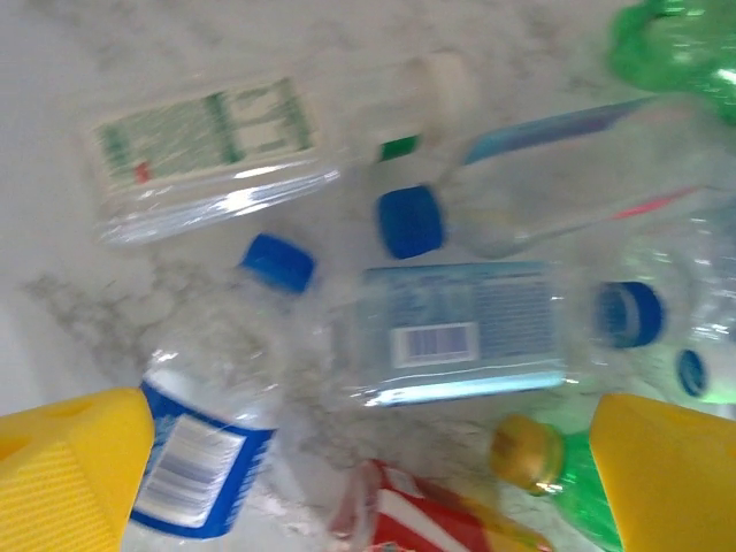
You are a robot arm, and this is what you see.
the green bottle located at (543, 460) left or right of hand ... Right
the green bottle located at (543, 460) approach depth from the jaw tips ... 0.06 meters
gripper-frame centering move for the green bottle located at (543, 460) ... Right 0.07 meters, down 0.09 meters
